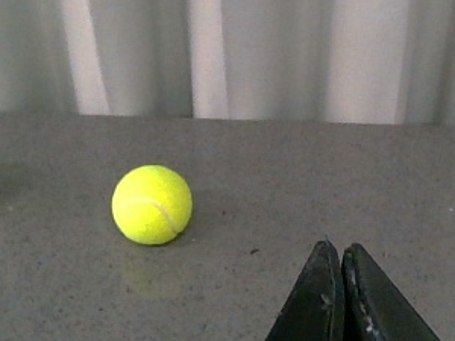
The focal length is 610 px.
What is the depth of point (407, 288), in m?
0.49
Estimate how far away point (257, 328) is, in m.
0.45
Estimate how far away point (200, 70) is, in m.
0.70
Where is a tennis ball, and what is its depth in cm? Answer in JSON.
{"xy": [152, 196], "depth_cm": 49.6}
